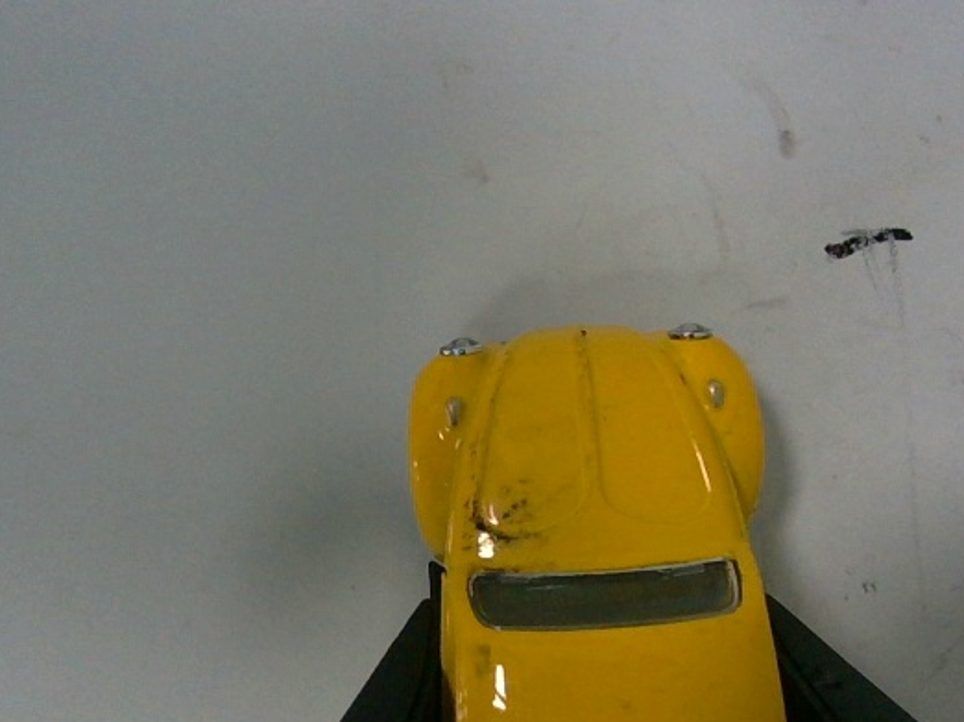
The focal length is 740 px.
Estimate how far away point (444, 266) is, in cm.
12.5
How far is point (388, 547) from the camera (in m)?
0.11
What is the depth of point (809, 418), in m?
0.12
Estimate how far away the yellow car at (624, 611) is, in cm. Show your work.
Real span ≈ 3.6 cm
Opposite edges: (442, 627), (764, 599)
Span in the image = √((764 - 442)² + (627 - 599)²) = 323 px
Depth = focal length · real span / span in the image = 740 · 3.6 / 323 = 8.2 cm
